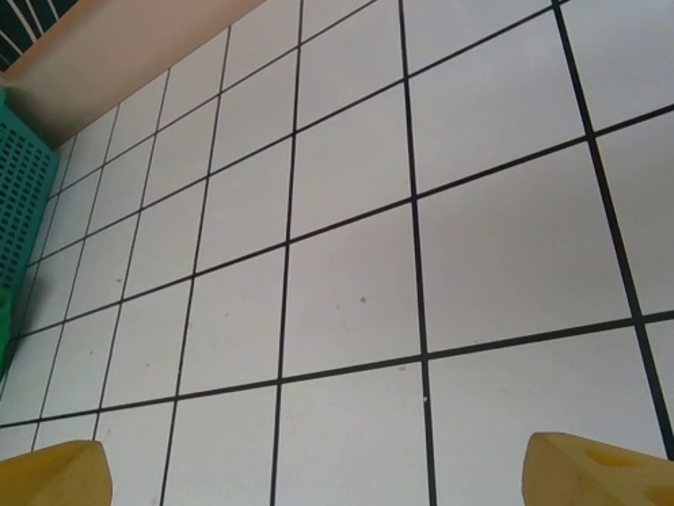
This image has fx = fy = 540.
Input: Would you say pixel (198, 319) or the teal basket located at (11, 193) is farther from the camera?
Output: the teal basket located at (11, 193)
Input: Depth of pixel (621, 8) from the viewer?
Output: about 30.2 cm
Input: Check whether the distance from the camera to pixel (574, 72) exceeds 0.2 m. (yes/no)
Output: yes
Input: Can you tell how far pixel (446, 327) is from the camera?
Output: about 28.4 cm
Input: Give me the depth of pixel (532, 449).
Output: about 9.1 cm
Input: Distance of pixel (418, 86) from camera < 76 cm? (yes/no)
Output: yes
